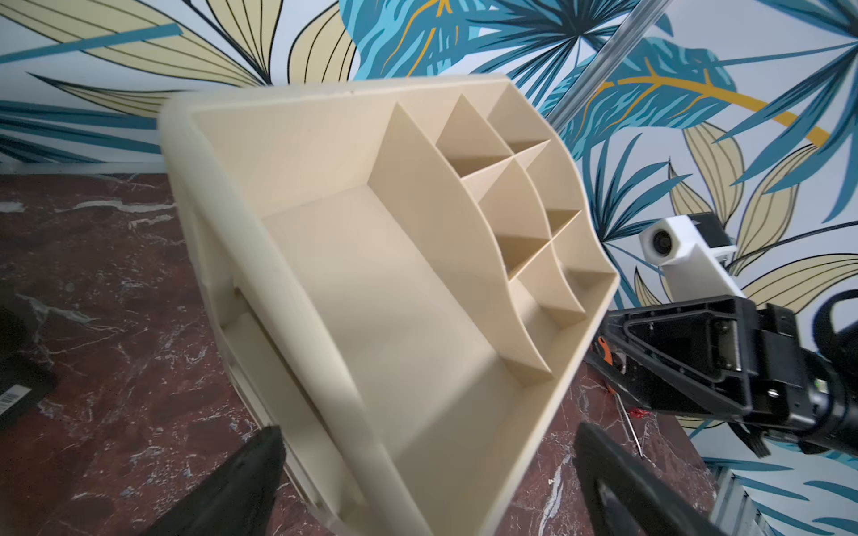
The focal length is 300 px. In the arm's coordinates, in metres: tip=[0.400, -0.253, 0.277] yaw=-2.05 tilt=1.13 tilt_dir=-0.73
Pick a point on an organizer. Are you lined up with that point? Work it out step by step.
Organizer: at (406, 276)
Spot straight below the gripper: (302, 471)
Offset right in the image ≈ 0.006 m
Offset up in the image ≈ 0.081 m
Image right, in the arm's axes = (cos(yaw), sin(yaw)) = (cos(-2.05), sin(-2.05)) = (-0.461, -0.887)
Image up, in the arm's axes = (-sin(yaw), cos(yaw)) = (0.887, -0.461)
Move = offset right × image right + offset up × image up = 0.006 × (-0.461, -0.887) + 0.081 × (0.887, -0.461) = (0.069, -0.043) m
Goal = tip + move = (0.400, -0.253) + (0.069, -0.043) = (0.469, -0.296) m
Length of the move = √(0.069² + (-0.043)²) = 0.081 m
Lined up (within 0.02 m)? 0.081 ≥ 0.02, so no
